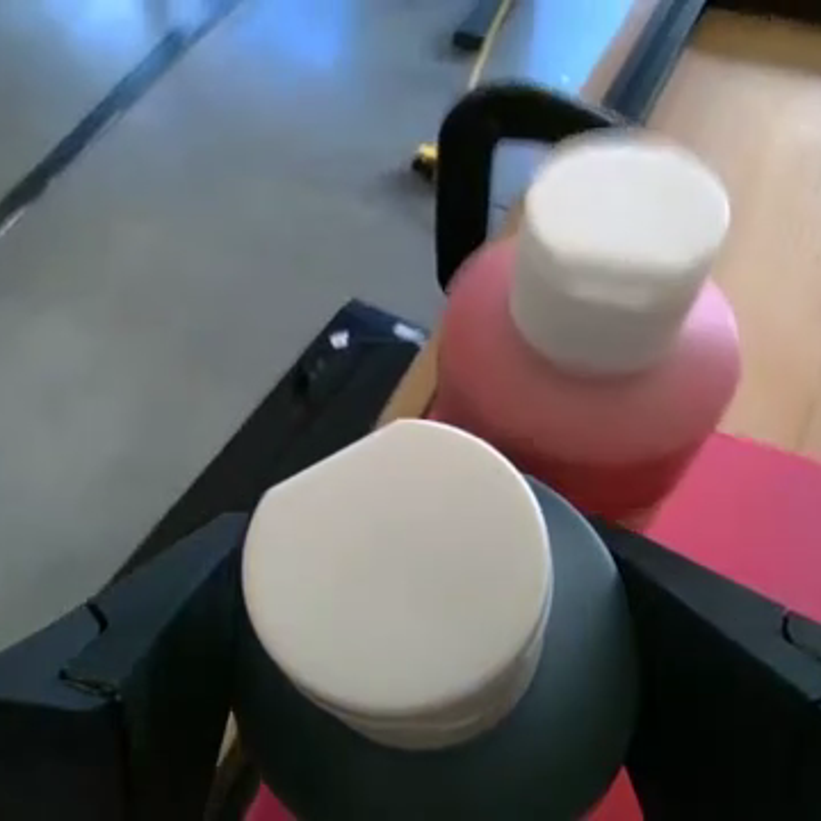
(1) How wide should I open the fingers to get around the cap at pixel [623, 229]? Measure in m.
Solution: About 0.027 meters, judging by the image.
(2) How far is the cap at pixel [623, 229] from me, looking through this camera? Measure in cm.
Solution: I'd say 10.0 centimeters.
